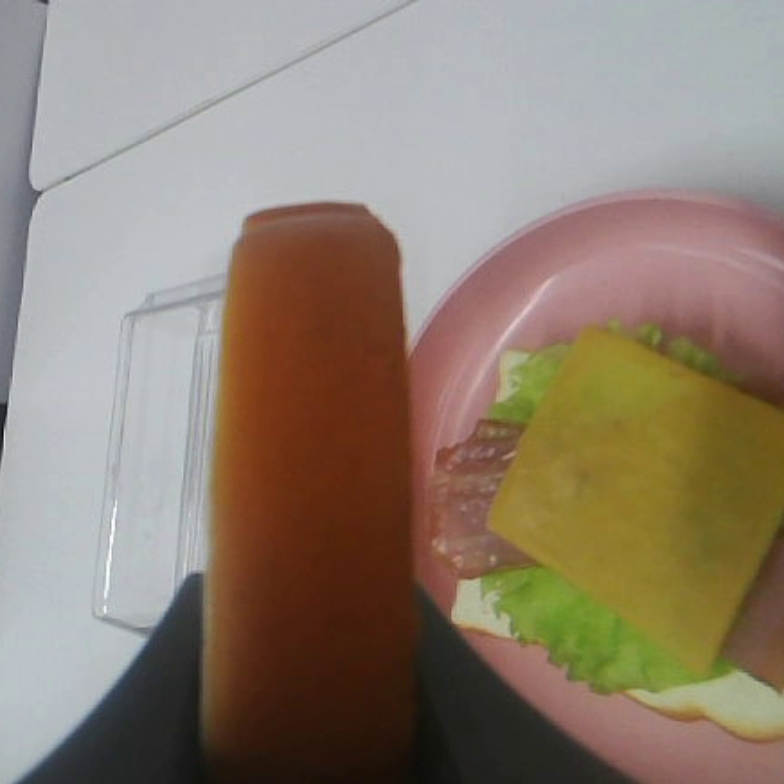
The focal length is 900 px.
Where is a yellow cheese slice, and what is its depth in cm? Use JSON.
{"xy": [655, 477], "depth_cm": 27.8}
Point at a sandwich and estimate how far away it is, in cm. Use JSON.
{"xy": [639, 520], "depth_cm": 28.0}
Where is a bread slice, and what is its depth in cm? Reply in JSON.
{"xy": [738, 702], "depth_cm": 25.6}
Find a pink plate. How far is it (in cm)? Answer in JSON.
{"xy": [711, 268], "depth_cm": 29.8}
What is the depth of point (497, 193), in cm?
39.2
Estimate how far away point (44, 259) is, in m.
0.81
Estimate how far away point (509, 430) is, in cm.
32.6
